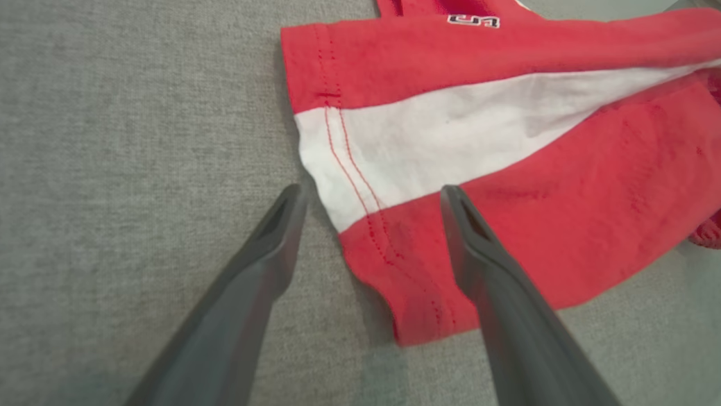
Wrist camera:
What is the distance between the leg hem at x=327, y=148 and the spot at pixel x=205, y=404, measured point to point?
[A] 84 mm [B] 142 mm [C] 411 mm [D] 242 mm
A

closer to camera: the spot at pixel x=537, y=320 or the leg hem at x=327, y=148?
[A] the leg hem at x=327, y=148 [B] the spot at pixel x=537, y=320
B

quick q: the spot at pixel x=53, y=80 farther from cam than the spot at pixel x=689, y=55?
[A] No [B] Yes
A

please estimate depth for the spot at pixel x=205, y=404
[A] 116 mm [B] 28 mm [C] 57 mm [D] 237 mm
C

